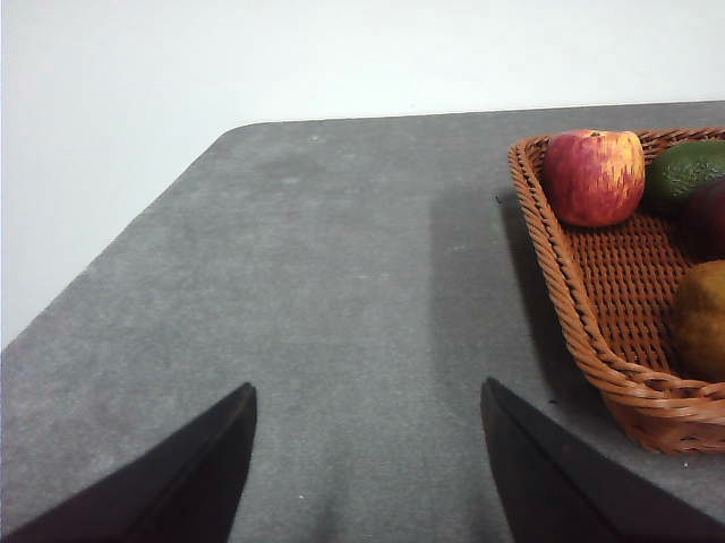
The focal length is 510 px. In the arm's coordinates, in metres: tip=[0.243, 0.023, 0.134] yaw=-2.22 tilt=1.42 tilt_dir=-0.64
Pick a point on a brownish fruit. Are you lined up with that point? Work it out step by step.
Brownish fruit: at (699, 320)
Spot straight below the gripper: below the image
Error right in the image ~ 0.152 m
Error up in the image ~ 0.111 m
Image right, in the arm's axes = (cos(yaw), sin(yaw)) = (cos(-2.22), sin(-2.22)) = (-0.605, -0.797)
Image up, in the arm's axes = (-sin(yaw), cos(yaw)) = (0.797, -0.605)
Move = error right * image right + error up * image up = 0.152 * (-0.605, -0.797) + 0.111 * (0.797, -0.605) = (-0.003, -0.188) m
Target = tip + move = (0.243, 0.023) + (-0.003, -0.188) = (0.240, -0.165) m
Length of the move = sqrt((-0.003)**2 + (-0.188)**2) = 0.188 m
Lined up (within 0.02 m)? 0.188 >= 0.02, so no
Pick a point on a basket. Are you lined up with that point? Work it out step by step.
Basket: at (612, 306)
Spot straight below the gripper: below the image
Error right in the image ~ 0.137 m
Error up in the image ~ 0.170 m
Image right, in the arm's axes = (cos(yaw), sin(yaw)) = (cos(-2.22), sin(-2.22)) = (-0.605, -0.797)
Image up, in the arm's axes = (-sin(yaw), cos(yaw)) = (0.797, -0.605)
Move = error right * image right + error up * image up = 0.137 * (-0.605, -0.797) + 0.170 * (0.797, -0.605) = (0.053, -0.212) m
Target = tip + move = (0.243, 0.023) + (0.053, -0.212) = (0.296, -0.189) m
Length of the move = sqrt(0.053**2 + (-0.212)**2) = 0.219 m
Lined up (within 0.02 m)? 0.219 >= 0.02, so no
